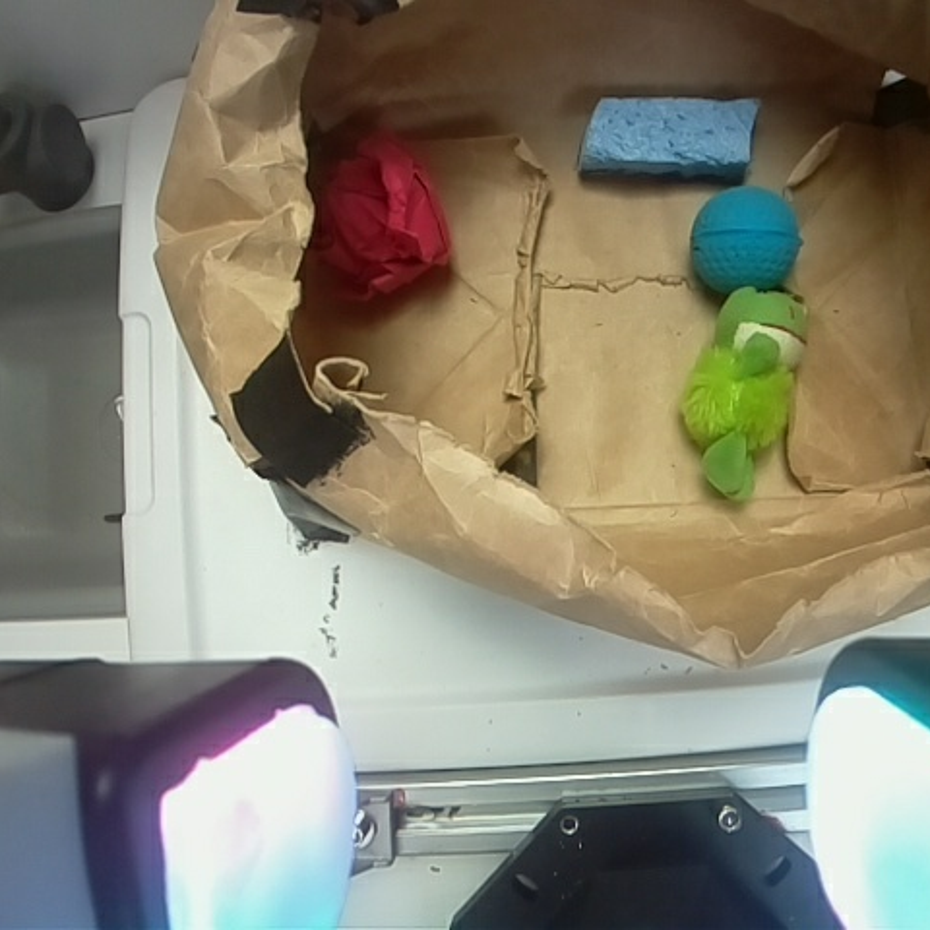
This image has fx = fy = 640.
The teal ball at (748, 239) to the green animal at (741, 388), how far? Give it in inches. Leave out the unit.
2.1

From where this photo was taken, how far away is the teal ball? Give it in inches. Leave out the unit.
8.8

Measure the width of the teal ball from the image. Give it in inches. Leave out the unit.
1.5

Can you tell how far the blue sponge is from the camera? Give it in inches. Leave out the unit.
9.5

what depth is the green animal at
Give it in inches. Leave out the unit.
8.8

